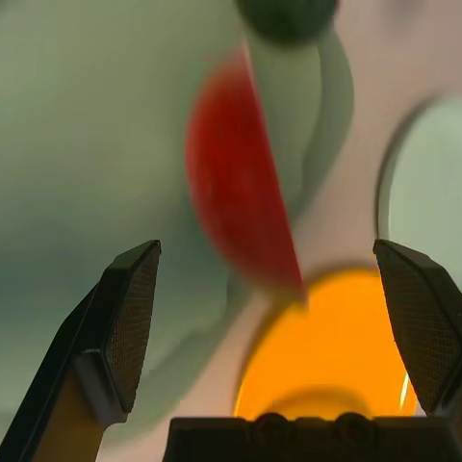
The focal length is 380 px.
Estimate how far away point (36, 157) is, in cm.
18.1
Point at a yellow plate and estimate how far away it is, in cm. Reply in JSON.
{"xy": [325, 361], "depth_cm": 28.5}
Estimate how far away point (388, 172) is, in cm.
30.8
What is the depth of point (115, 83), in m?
0.195
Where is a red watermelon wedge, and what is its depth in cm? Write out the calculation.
Location: (236, 196)
Endpoints: (208, 81), (258, 284)
Size in the image = √((258 − 208)² + (284 − 81)²) = 209 px
True size ≈ 13.1 cm
Depth = focal length × true size ÷ size in the image = 380 × 13.1 ÷ 209 = 23.8 cm
